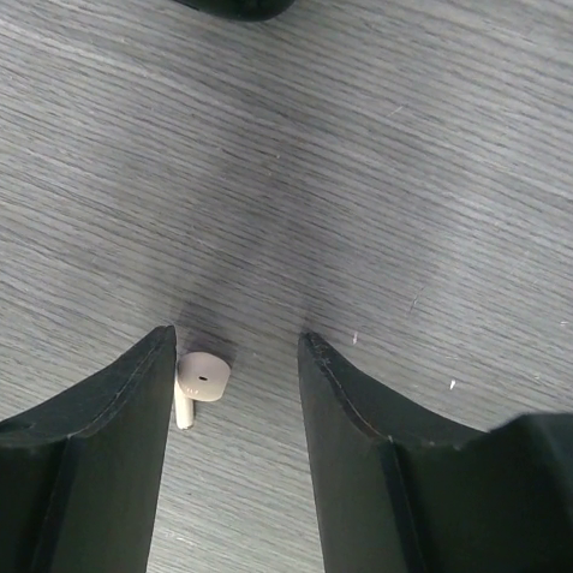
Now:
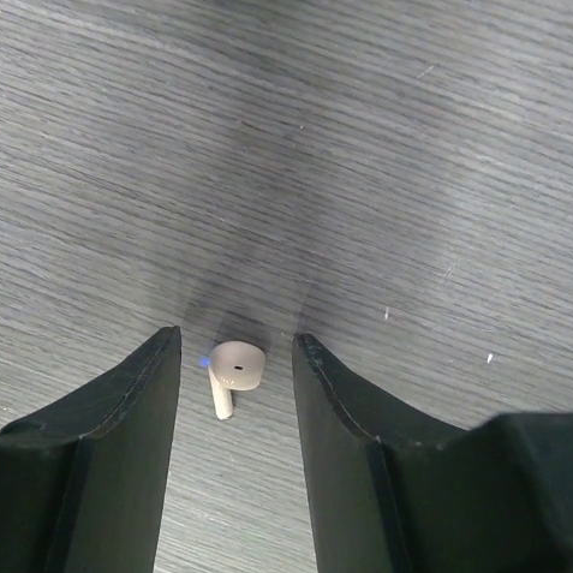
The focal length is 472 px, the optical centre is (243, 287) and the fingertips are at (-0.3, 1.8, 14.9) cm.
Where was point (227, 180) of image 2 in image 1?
[206, 204]
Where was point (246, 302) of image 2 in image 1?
[220, 321]
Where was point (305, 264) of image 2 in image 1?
[278, 288]
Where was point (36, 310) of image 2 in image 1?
[13, 322]
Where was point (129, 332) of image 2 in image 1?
[104, 347]
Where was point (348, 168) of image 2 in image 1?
[322, 198]
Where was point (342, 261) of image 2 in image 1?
[314, 286]
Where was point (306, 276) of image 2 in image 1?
[279, 299]
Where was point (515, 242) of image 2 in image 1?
[477, 273]
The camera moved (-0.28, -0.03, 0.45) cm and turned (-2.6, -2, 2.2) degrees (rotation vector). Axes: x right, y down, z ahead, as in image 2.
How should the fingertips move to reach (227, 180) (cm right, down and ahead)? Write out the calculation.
In image 1: (206, 204)
Lens distortion: small
With the camera's turn undone = (206, 204) rotated by (2.6, 2, -2.2) degrees = (219, 183)
Disparity in x = 219 - 227 = -8 px, too small to triangulate
Depth ≈ 13.6 cm
Right of the camera = (x - centre x) · depth / focal length = (227 - 243) · 13.6 / 472 = -0.5 cm
Down from the camera = (y - centre y) · depth / focal length = (180 - 287) · 13.6 / 472 = -3.1 cm
Offset = (right, down, depth) - fingertips = (-0.5, -3.1, 13.6) - (-0.3, 1.8, 14.9) = (-0.2, -4.9, -1.3) cm
Would the fingertips close on that exact spot? no
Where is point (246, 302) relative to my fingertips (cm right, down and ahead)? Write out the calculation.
In image 1: (220, 321)
Lens distortion: small
With the camera's turn undone = (220, 321) rotated by (2.6, 2, -2.2) degrees = (237, 300)
Disparity in x = 237 - 246 = -9 px, too small to triangulate
Depth ≈ 14.8 cm
Right of the camera = (x - centre x) · depth / focal length = (246 - 243) · 14.8 / 472 = 0.1 cm
Down from the camera = (y - centre y) · depth / focal length = (302 - 287) · 14.8 / 472 = 0.5 cm
Offset = (right, down, depth) - fingertips = (0.1, 0.5, 14.8) - (-0.3, 1.8, 14.9) = (0.4, -1.3, -0.1) cm
Would the fingertips close on that exact spot? maybe
